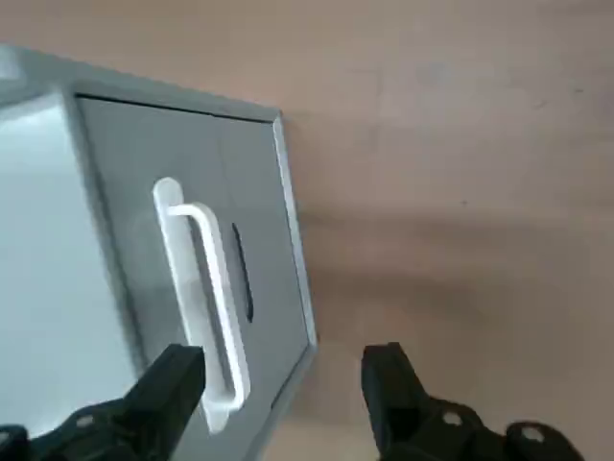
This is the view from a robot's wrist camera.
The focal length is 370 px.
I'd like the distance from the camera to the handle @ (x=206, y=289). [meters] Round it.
0.29 m.

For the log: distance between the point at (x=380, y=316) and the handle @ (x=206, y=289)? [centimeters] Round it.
29 cm.

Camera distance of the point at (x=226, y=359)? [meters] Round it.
0.30 m.

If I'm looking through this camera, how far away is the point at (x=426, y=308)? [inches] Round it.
20 in.

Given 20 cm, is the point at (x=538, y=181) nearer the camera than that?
No.

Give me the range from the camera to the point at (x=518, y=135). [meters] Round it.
0.42 m.

